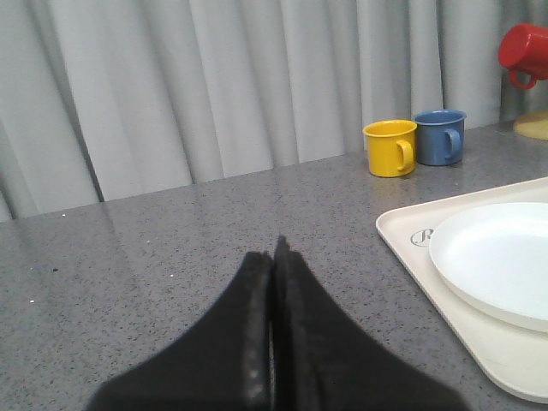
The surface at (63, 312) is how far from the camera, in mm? roughly 445 mm
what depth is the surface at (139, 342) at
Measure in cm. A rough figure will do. roughly 38 cm
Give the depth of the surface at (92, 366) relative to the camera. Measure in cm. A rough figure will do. roughly 36 cm
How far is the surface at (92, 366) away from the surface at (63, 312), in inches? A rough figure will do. roughly 4 in
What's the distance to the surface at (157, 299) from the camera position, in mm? roughly 439 mm
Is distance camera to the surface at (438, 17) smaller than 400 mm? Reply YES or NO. NO
